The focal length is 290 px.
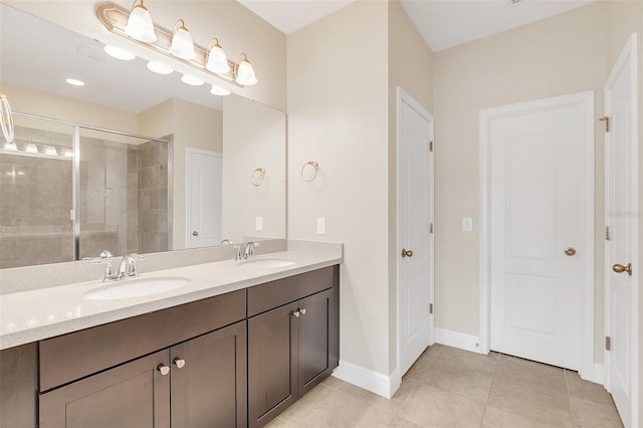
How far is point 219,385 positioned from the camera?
138 centimetres

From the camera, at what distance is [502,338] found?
2568mm

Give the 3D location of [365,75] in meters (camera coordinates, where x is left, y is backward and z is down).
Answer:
(-0.31, -2.08, -0.98)

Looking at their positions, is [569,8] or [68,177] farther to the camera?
[569,8]

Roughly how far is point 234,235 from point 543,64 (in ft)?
9.09

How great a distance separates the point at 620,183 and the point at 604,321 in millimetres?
1010

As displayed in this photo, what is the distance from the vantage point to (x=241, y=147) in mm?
2250

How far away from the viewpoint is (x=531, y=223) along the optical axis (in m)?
2.43

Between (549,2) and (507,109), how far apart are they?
2.47 feet

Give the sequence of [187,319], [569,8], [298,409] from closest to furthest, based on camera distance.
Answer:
[187,319]
[298,409]
[569,8]

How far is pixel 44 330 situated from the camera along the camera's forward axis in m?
0.89

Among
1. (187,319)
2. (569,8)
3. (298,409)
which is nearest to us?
(187,319)

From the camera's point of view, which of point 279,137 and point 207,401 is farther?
point 279,137

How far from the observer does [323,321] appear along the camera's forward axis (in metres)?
2.06

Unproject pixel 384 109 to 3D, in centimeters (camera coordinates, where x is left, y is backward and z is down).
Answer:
(-43, -200, -71)

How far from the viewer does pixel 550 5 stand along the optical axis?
7.23ft

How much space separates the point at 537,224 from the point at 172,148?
9.12 ft

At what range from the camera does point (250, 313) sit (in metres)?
1.53

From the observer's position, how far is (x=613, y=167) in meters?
1.94

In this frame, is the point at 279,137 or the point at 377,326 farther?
the point at 279,137

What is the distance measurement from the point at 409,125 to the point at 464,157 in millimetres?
721

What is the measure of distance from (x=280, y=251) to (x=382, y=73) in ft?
5.03

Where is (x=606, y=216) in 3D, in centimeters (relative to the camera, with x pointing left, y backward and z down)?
(-200, -207, 2)
